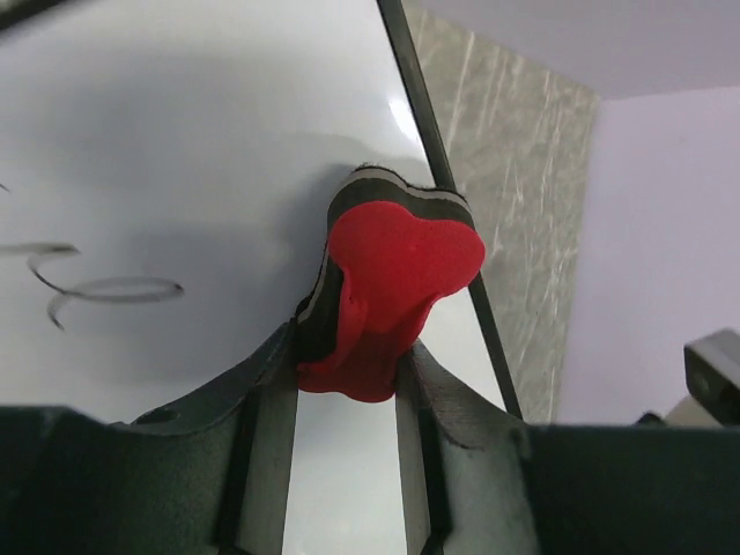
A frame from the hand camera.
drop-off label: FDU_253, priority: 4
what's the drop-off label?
FDU_253
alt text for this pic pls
Gripper holding a red bone-shaped eraser
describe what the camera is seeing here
A gripper's two dark jaws hold a red and black bone-shaped piece, likely an eraser, over a white board with a dark edge and some scribbles, with a streaky grey surface beyond it.
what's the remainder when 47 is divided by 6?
5
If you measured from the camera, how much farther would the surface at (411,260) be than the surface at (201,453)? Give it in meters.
~0.046m
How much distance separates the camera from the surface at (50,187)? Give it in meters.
~0.120m
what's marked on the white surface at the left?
dark squiggly lines
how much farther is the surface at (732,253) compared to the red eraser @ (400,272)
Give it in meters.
~0.468m
